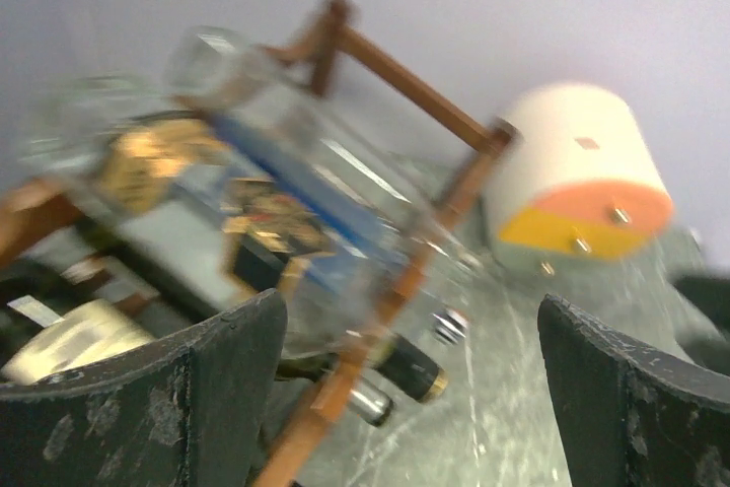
Give the horizontal offset in the image from the fingertips to the wine bottle near 64,329. Give it in cm. Digits only. Use signs: + is right.
=> -22.2
Forward distance along the approach axis, fingertips to the wine bottle near 64,329 (cm)? Digits only.
=> 4.8
